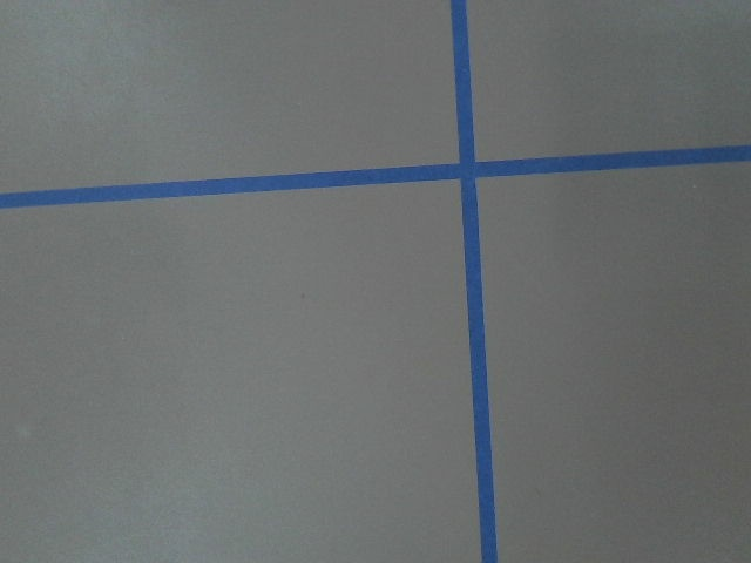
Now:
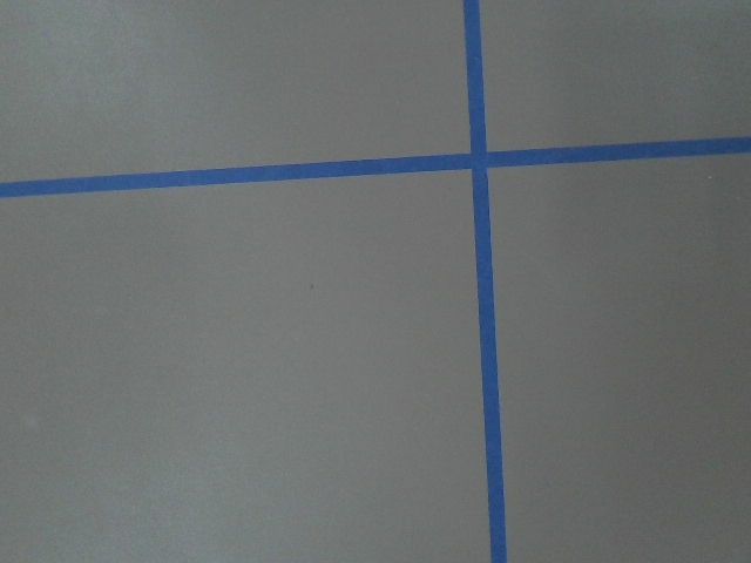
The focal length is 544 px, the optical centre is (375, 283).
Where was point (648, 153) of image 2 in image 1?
[634, 162]
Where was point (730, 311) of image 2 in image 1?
[716, 318]
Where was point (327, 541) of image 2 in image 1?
[320, 549]
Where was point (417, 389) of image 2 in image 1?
[408, 397]
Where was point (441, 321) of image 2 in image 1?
[432, 330]
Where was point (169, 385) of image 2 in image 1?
[161, 394]
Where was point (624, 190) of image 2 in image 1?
[611, 199]
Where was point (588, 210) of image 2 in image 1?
[576, 219]
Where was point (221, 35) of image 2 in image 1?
[212, 47]
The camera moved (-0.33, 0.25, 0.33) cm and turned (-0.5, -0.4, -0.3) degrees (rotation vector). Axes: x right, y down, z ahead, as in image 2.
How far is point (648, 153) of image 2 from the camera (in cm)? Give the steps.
In image 1: (634, 162)
Lens distortion: small
Corrected for the turn = (634, 162) rotated by (0.5, 0.4, 0.3) degrees = (640, 158)
Shift in x = 640 - 648 = -8 px, too small to triangulate
Depth ≈ 34.1 cm
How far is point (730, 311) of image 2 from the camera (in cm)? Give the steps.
In image 1: (716, 318)
Lens distortion: small
Corrected for the turn = (716, 318) rotated by (0.5, 0.4, 0.3) degrees = (721, 315)
Shift in x = 721 - 730 = -9 px, too small to triangulate
Depth ≈ 33.9 cm
